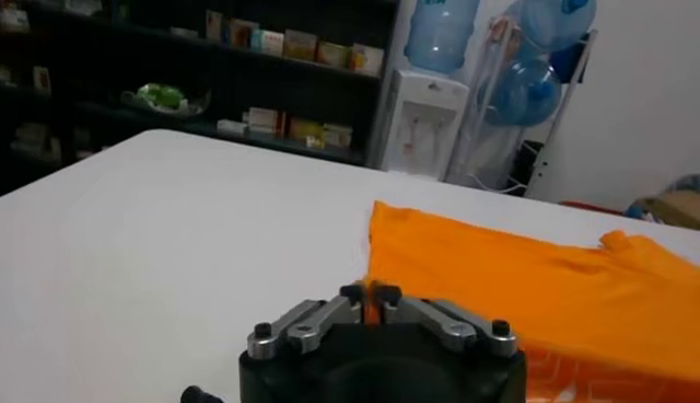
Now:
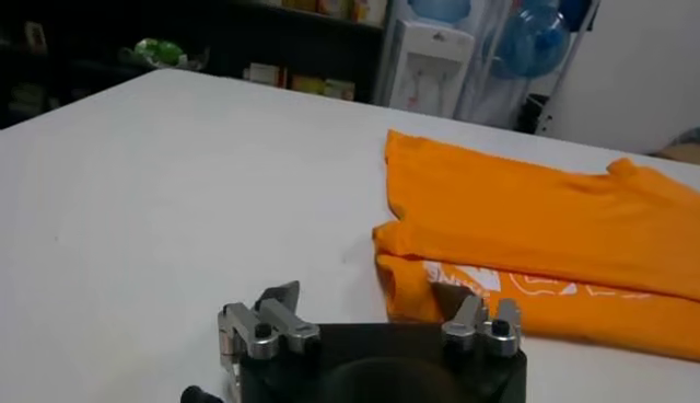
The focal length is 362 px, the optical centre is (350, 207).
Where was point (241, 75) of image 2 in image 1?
[240, 118]
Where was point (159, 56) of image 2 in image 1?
[160, 100]
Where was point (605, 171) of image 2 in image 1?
[598, 243]
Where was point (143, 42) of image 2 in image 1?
[146, 87]
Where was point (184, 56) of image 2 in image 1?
[185, 101]
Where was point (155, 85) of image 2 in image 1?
[139, 149]
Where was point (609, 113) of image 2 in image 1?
[604, 160]
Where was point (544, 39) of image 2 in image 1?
[536, 91]
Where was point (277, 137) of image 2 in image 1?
[256, 209]
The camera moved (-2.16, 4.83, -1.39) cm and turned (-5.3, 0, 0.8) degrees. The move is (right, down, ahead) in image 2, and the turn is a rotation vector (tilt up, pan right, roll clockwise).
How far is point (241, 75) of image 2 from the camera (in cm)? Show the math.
In image 1: (240, 118)
Lens distortion: small
Without the rotation = (240, 118) rotated by (5.3, 0, -0.8) degrees = (235, 83)
Parallax in y = 83 - 75 = 8 px, too small to triangulate
Depth by eye ≈ 181.2 cm
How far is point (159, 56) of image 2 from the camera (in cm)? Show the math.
In image 1: (160, 100)
Lens distortion: small
Without the rotation = (160, 100) rotated by (5.3, 0, -0.8) degrees = (152, 65)
Parallax in y = 65 - 56 = 9 px, too small to triangulate
Depth by eye ≈ 156.0 cm
